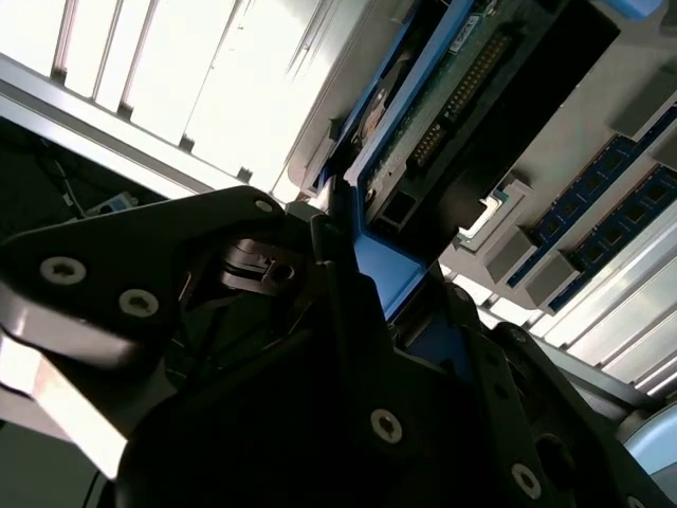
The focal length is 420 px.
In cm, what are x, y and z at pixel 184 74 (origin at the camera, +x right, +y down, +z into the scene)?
(-8.8, -10.2, 23.9)

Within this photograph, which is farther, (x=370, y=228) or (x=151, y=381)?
(x=370, y=228)

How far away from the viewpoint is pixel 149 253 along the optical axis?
3.12 inches

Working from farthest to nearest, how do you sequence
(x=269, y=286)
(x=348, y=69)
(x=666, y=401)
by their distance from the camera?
(x=666, y=401)
(x=348, y=69)
(x=269, y=286)

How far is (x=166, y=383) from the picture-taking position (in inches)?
2.75

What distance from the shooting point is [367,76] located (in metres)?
0.232

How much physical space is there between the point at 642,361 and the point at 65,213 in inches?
53.29

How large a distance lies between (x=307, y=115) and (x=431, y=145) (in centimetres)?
14.7

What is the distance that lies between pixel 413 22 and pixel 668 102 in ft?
0.456

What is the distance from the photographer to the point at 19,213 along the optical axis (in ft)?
3.916

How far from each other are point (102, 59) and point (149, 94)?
0.030 m

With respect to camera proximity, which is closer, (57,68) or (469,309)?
(469,309)

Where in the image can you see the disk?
(456,92)

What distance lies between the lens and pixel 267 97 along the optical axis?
0.245 metres

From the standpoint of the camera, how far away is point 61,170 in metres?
1.133

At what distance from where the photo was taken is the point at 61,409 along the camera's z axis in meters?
0.067

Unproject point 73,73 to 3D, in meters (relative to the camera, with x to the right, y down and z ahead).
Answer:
(-0.153, -0.104, 0.240)

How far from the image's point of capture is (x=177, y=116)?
252 mm
